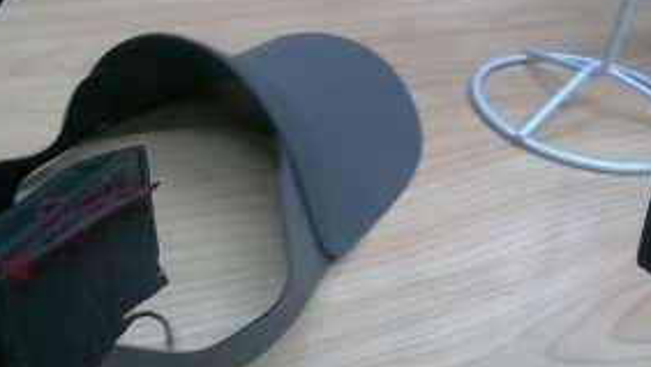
Between the spot at (439, 72) and the grey visor at (324, 125), the greater distance from the camera belongs to the spot at (439, 72).
Between the spot at (594, 266) and the spot at (375, 118), the one that comes first in depth is the spot at (594, 266).
The distance of the grey visor at (324, 125) from the spot at (483, 358) is about twelve centimetres.
The spot at (220, 45) has a depth from the camera of thirty-seven centimetres.
Relative to the camera, the spot at (483, 358) sits at a depth of eighteen centimetres.
